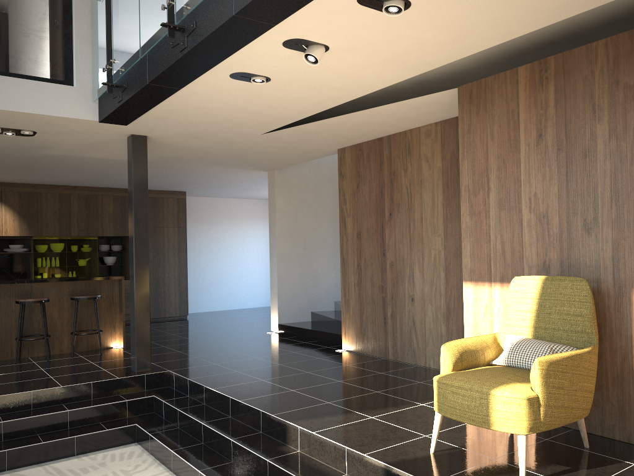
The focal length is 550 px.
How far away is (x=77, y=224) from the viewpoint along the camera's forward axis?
10.4 meters

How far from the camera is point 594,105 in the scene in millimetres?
3769

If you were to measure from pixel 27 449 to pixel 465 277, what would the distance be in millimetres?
4145

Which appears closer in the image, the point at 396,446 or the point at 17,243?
the point at 396,446

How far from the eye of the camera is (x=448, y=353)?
360 centimetres

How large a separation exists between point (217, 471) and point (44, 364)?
147 inches

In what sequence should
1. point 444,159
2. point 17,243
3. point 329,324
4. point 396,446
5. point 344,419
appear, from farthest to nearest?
1. point 17,243
2. point 329,324
3. point 444,159
4. point 344,419
5. point 396,446

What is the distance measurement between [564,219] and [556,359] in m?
1.23

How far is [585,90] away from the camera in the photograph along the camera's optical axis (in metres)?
3.82

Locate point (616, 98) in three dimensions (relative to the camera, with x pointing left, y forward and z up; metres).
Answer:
(-1.98, 3.65, 0.92)

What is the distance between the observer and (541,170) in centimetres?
409

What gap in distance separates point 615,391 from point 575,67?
7.34 ft

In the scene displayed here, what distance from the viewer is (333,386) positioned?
5314 millimetres

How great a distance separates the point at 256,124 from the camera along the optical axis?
5.90 m

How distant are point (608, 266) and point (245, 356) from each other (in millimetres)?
4617

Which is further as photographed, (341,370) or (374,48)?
(341,370)

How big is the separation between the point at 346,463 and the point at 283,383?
192 cm

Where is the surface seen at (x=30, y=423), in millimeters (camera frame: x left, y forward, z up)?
(2693, 5147, -1746)

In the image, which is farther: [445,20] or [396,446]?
[396,446]

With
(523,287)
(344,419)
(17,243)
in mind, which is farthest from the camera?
(17,243)

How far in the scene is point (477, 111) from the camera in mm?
4561

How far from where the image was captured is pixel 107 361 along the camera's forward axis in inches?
272

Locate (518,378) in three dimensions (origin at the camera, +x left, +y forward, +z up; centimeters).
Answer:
(-121, 329, -84)
